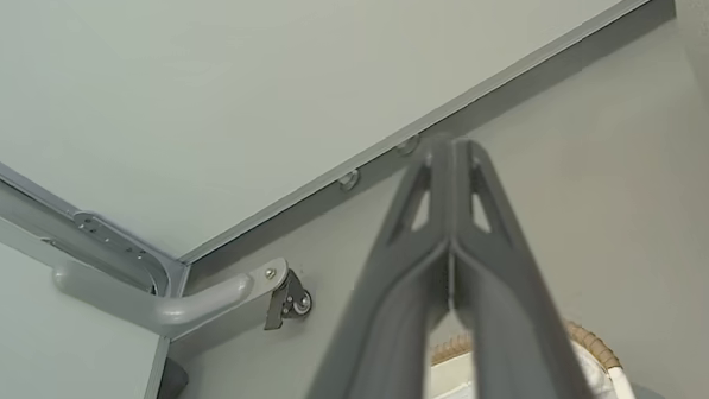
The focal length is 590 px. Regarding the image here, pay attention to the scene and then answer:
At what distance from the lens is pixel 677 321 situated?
1.631 ft

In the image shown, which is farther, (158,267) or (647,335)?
(158,267)

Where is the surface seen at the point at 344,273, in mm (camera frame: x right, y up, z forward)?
(-10, -100, 830)

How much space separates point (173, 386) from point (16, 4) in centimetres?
55.3

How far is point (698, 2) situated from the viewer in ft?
0.996

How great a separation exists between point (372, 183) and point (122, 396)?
0.415 metres

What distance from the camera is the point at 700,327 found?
48.2cm

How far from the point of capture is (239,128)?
2.561 feet

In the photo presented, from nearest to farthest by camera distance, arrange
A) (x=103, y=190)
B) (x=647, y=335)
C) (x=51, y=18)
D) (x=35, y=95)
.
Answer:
1. (x=647, y=335)
2. (x=51, y=18)
3. (x=35, y=95)
4. (x=103, y=190)

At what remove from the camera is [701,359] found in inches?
18.50

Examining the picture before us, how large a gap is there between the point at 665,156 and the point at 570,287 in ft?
0.562

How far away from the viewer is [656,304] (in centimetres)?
51.6

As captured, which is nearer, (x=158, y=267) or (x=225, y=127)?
(x=225, y=127)

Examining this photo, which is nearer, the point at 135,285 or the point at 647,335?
the point at 647,335

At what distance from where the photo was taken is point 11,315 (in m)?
0.721

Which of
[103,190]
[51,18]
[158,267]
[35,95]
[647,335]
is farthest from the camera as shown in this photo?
[158,267]

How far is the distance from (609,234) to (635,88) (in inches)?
7.63

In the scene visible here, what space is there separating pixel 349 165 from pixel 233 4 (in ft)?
0.926

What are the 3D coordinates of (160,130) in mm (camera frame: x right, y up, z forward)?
(-246, 91, 780)

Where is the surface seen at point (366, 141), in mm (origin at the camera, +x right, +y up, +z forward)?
(18, 78, 798)

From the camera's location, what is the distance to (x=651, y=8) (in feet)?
2.283

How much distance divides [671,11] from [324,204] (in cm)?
57.7

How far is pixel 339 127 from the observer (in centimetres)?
77.8
